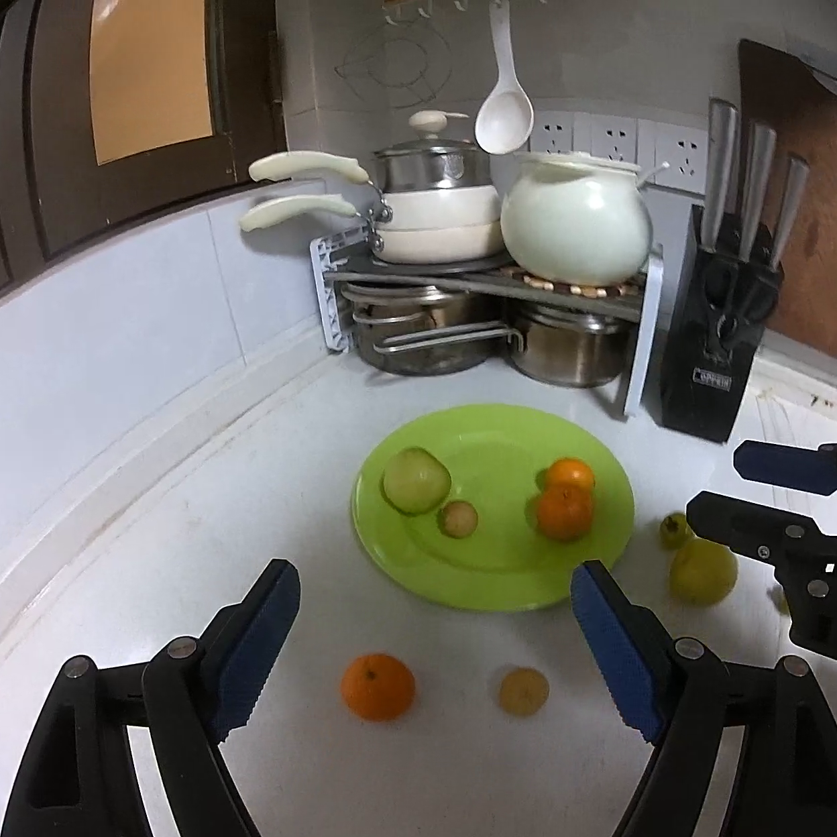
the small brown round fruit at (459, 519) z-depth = 28.6 cm
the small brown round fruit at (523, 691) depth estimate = 19.1 cm
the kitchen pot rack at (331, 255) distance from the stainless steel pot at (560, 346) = 30.2 cm
